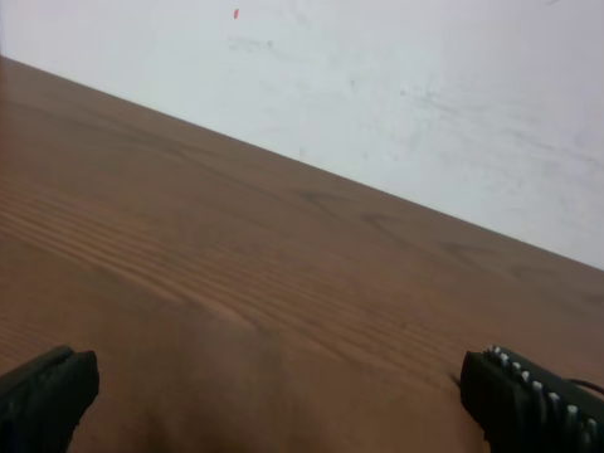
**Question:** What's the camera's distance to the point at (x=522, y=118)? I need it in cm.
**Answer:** 55.1 cm

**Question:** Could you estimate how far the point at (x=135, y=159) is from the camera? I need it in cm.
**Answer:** 47.6 cm

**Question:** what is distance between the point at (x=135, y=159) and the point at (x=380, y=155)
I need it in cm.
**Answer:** 33.6 cm

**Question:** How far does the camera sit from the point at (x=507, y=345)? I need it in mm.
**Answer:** 409 mm

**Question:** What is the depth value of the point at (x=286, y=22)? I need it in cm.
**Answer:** 53.1 cm

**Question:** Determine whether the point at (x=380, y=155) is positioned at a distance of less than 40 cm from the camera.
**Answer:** no

